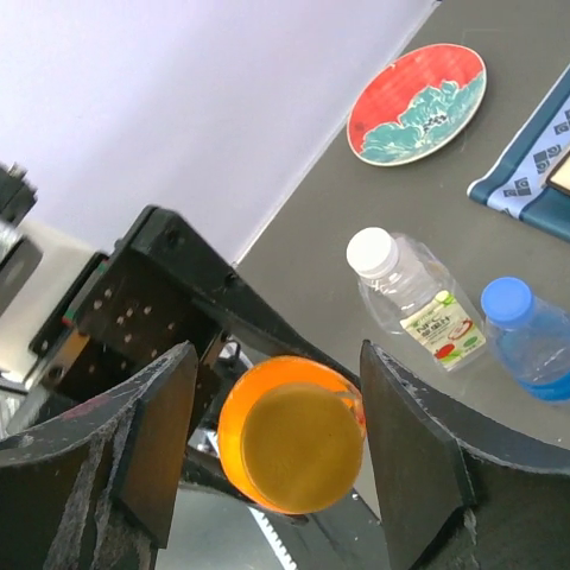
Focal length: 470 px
Input: are the fingers sitting to the left of the white cap at (373, 248)?
Output: yes
Input: in the photo, which way should the gripper shift sideways to get in line with the bottle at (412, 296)?
Output: right
